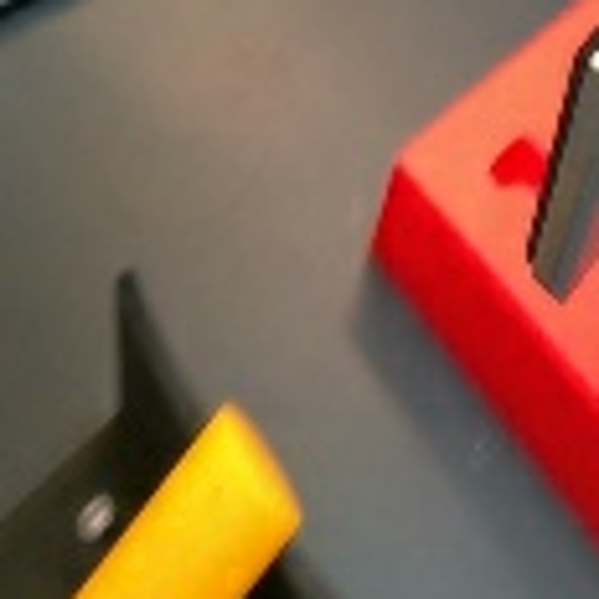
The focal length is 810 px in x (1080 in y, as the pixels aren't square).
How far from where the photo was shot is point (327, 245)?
0.366 m

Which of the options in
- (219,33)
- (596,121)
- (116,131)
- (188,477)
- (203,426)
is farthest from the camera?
(219,33)

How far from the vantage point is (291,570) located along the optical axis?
0.795ft

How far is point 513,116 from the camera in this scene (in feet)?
1.149

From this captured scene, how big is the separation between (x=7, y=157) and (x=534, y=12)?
29.7cm

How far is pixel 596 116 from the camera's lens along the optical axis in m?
0.098

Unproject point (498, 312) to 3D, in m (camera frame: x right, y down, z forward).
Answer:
(0.079, 0.004, 0.318)

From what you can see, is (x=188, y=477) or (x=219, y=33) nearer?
(x=188, y=477)

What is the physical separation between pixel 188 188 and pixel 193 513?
0.163 metres

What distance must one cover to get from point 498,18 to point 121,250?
24.3cm

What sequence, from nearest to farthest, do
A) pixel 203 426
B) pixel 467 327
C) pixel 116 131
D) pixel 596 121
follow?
pixel 596 121
pixel 203 426
pixel 467 327
pixel 116 131

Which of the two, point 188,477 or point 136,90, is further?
point 136,90

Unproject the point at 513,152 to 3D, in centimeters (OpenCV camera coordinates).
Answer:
(9.4, -4.9, 34.7)

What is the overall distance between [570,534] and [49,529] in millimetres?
199

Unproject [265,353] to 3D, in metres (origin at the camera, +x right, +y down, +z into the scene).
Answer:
(-0.014, 0.016, 0.339)

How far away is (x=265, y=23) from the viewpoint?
420 mm

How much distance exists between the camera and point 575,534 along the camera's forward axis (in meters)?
0.327

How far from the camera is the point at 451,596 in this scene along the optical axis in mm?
308

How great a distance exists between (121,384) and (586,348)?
172 mm

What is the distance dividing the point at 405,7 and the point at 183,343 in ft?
0.674

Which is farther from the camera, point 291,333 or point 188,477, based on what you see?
point 291,333

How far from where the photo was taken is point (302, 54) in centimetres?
41.4

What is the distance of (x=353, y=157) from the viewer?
1.282ft
